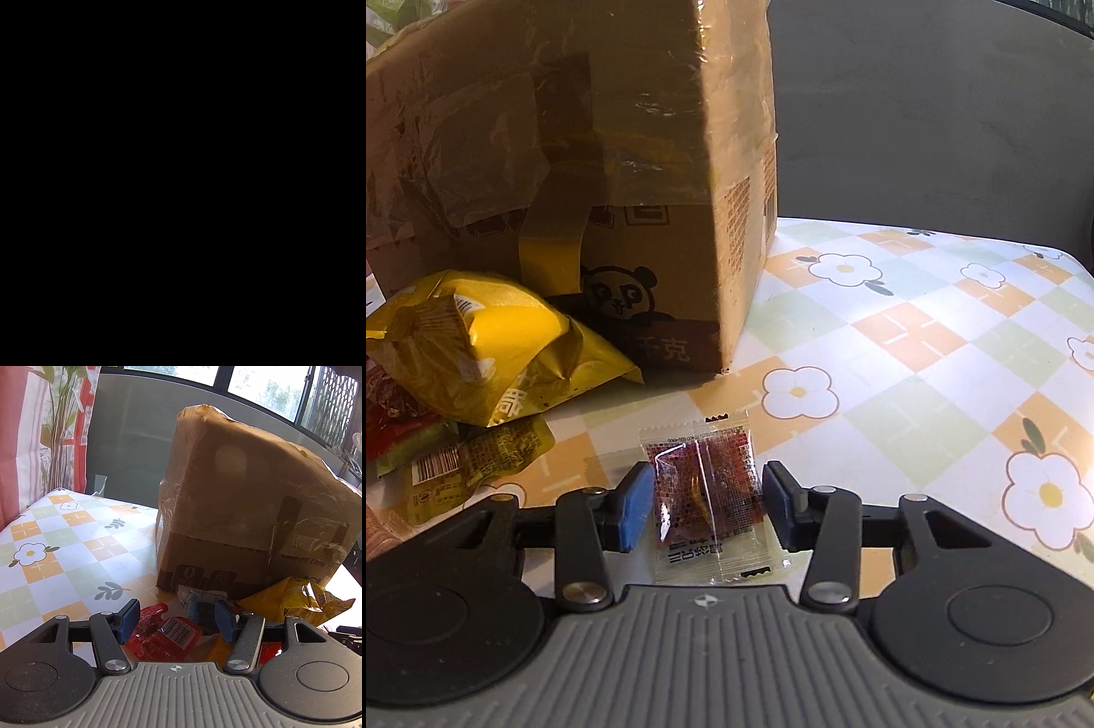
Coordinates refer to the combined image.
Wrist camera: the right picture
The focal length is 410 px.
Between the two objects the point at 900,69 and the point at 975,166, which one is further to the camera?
the point at 975,166

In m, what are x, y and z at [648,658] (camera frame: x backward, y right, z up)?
(-0.042, -0.010, -0.037)

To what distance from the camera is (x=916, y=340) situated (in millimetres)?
236

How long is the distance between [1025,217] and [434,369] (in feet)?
5.626

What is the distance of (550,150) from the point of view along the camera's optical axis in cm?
15.0

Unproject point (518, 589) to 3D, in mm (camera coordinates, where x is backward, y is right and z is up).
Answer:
(-52, -32, -35)

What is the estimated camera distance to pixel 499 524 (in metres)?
0.071

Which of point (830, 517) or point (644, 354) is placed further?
point (644, 354)

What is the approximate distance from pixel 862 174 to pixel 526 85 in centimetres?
135.6

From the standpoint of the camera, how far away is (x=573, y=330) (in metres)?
0.186

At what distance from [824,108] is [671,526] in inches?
53.98

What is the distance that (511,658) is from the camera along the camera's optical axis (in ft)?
0.124

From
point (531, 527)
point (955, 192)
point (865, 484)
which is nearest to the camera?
point (531, 527)

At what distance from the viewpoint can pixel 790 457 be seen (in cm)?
17.9

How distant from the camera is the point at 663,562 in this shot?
0.399 feet

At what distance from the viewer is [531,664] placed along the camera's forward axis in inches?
1.49

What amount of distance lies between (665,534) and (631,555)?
1.7cm

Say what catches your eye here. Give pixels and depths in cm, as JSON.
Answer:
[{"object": "big taped cardboard box", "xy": [575, 185], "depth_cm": 15.9}, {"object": "yellow snack bag", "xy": [485, 347], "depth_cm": 12.5}]
